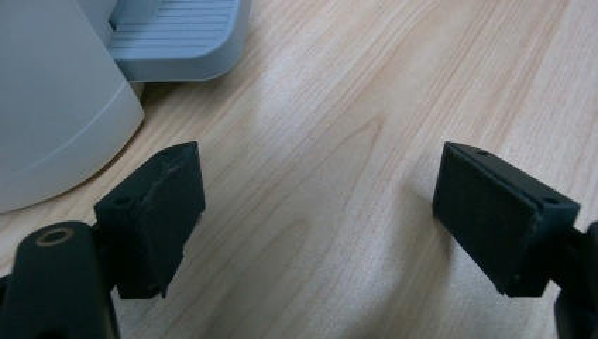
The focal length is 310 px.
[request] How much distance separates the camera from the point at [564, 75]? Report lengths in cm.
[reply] 12.7 centimeters
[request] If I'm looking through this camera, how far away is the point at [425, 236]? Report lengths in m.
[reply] 0.099 meters
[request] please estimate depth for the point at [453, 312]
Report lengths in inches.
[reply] 3.5 inches
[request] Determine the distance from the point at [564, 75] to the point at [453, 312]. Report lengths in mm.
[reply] 112 millimeters
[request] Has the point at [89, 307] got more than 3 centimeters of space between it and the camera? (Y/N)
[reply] Y
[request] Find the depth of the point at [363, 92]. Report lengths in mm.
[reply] 123 millimeters
